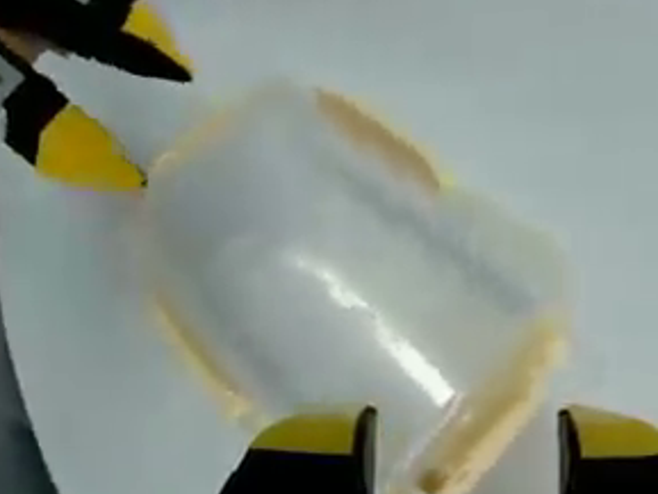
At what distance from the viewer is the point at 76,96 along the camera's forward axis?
420mm

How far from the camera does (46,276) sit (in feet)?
1.057

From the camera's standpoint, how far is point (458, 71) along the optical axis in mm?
274

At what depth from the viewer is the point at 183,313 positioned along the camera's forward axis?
0.864 ft

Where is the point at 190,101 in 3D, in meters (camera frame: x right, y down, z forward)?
(-0.109, -0.105, 0.345)

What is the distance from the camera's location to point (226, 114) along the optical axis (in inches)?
12.67

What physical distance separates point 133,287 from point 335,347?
0.141 meters

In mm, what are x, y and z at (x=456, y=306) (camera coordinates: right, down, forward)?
(57, 27, 213)

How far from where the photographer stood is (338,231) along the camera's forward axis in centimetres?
25.1

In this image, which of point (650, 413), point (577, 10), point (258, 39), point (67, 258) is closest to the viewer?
point (650, 413)

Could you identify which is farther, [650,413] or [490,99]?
[490,99]

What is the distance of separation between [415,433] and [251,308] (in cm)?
10.4

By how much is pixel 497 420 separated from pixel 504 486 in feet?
0.096

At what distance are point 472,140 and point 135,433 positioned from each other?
250 mm

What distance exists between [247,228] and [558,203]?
0.554 feet

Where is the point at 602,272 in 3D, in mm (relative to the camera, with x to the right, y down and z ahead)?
(123, 14, 195)

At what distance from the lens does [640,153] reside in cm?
21.1

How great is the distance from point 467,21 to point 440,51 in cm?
3.5

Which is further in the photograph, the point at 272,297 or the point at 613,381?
the point at 272,297

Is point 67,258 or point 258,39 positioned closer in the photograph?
point 67,258

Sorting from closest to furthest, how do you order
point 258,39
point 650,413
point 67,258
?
point 650,413 → point 67,258 → point 258,39

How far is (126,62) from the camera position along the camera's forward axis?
0.219 m

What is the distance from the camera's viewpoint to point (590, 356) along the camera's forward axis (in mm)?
182
